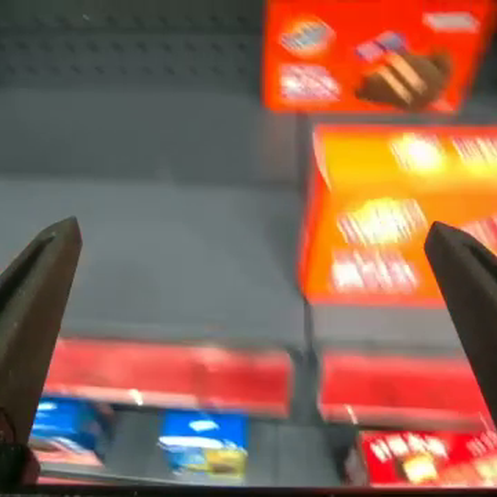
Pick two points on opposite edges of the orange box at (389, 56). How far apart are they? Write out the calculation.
Physical span ≈ 18.6 cm
Edges: (264, 56), (481, 56)
Apparent span = 481 − 264 = 217 px
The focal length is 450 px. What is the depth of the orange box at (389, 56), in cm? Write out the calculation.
Depth = focal length × physical span ÷ apparent span = 450 × 18.6 ÷ 217 = 38.6 cm
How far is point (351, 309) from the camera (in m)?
0.29
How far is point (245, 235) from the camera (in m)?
0.33
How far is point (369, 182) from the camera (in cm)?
21.6
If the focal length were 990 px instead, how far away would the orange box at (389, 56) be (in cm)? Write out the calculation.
Depth = focal length × physical span ÷ apparent span = 990 × 18.6 ÷ 217 = 84.9 cm
